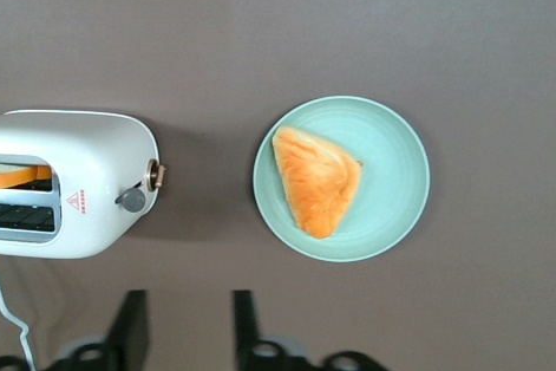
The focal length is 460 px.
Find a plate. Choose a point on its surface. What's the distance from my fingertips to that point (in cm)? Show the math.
Where the fingertips would meet: at (192, 303), depth ≈ 15.5 cm
Plate: at (393, 217), depth ≈ 53.4 cm
Ahead = object depth − fingertip depth = 53.4 − 15.5 = 37.9 cm
Right of the fingertips ≈ 21.3 cm
Down from the fingertips ≈ 3.0 cm
Straight-line distance = √(ahead² + right² + down²) = √(37.9² + 21.3² + 3.0²) = 43.6 cm
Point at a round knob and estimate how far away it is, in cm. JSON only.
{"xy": [155, 175], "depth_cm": 54.1}
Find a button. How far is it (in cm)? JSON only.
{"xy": [130, 200], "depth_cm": 44.0}
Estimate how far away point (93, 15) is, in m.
0.560
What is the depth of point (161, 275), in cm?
61.0
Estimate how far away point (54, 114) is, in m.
0.567
